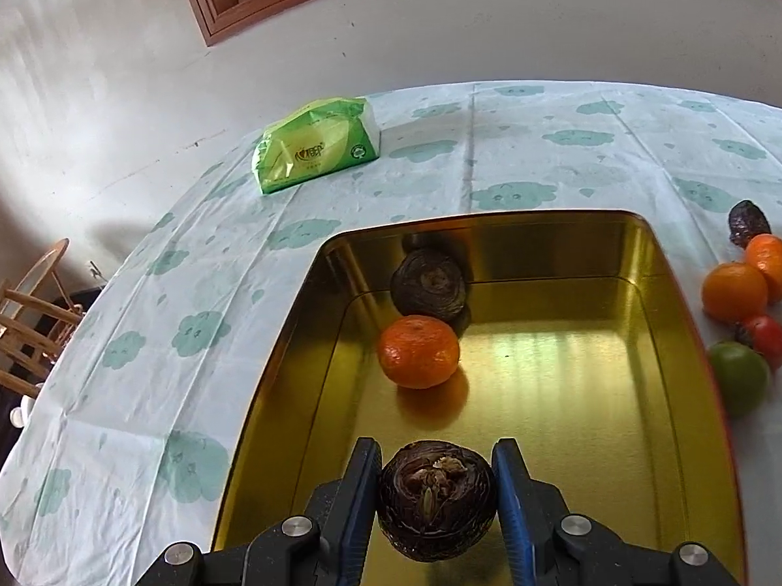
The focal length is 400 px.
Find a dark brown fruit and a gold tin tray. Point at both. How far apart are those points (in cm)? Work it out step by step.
Dark brown fruit: pixel (427, 285), depth ≈ 20.8 cm
Gold tin tray: pixel (583, 355), depth ≈ 19.2 cm
Gap across the image ≈ 8.6 cm
Depth gap = 20.8 − 19.2 = 1.6 cm
Distance = √(gap across the image² + depth gap²) = √(8.6² + 1.6²) = 8.7 cm
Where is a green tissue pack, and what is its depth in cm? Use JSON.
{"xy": [333, 135], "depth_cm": 35.5}
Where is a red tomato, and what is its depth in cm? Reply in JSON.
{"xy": [760, 332], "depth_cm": 14.8}
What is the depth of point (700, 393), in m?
0.123
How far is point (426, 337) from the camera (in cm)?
18.2
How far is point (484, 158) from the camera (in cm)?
33.9
